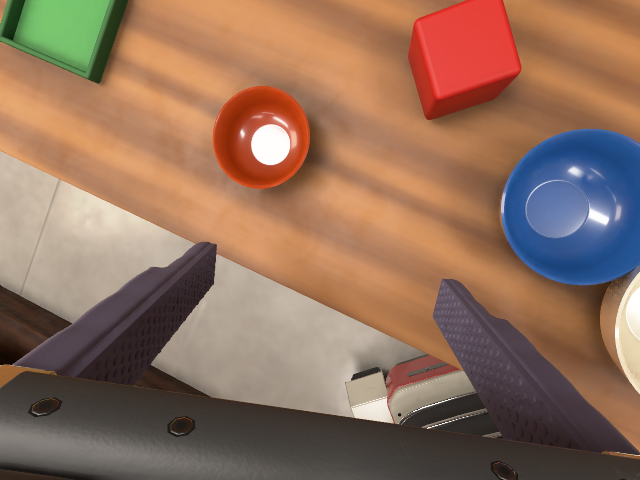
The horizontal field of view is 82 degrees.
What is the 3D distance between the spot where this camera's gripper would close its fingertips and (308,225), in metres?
0.110

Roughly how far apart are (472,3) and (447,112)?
0.070 meters

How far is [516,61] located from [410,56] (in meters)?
0.077

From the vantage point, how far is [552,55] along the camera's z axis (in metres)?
0.275

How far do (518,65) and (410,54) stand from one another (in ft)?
0.255

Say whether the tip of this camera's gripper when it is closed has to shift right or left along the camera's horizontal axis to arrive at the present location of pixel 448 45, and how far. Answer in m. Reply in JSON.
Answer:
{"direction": "right", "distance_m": 0.077}

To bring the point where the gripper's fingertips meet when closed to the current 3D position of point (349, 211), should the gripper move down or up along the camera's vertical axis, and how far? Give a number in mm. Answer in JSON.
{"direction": "up", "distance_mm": 46}

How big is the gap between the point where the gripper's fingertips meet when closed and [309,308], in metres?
0.930

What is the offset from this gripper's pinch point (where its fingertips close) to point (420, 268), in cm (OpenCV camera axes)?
(7.7, 0.0, 9.2)

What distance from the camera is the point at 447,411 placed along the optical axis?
0.797 meters

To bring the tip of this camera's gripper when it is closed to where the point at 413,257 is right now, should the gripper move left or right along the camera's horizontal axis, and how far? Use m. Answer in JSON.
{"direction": "right", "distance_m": 0.072}

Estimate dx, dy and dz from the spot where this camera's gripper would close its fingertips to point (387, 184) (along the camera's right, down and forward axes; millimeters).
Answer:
(51, -68, 92)

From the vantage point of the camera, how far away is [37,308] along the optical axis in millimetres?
1246

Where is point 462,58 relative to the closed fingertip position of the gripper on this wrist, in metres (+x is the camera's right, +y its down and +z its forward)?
(0.086, -0.137, 0.027)

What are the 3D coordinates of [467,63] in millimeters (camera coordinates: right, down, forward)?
(93, -111, 233)

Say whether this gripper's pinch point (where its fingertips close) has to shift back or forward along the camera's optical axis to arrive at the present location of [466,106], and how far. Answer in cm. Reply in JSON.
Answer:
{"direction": "forward", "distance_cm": 6.9}

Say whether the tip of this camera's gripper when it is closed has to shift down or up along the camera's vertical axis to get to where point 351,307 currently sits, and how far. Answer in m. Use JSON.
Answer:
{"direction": "down", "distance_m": 0.033}

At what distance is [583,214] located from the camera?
0.891 feet

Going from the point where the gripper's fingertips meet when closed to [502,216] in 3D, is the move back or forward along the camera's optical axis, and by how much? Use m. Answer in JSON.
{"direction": "forward", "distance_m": 0.038}

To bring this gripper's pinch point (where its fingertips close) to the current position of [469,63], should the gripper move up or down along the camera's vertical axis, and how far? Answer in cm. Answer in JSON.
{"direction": "up", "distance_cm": 13.4}
